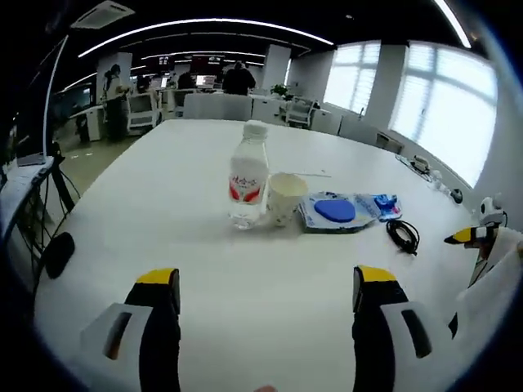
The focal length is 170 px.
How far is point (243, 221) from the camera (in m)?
0.283
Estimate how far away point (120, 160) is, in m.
0.405
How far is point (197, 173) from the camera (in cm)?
41.2
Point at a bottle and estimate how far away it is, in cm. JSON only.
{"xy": [248, 178], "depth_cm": 23.5}
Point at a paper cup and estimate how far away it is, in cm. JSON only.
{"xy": [284, 196], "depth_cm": 27.5}
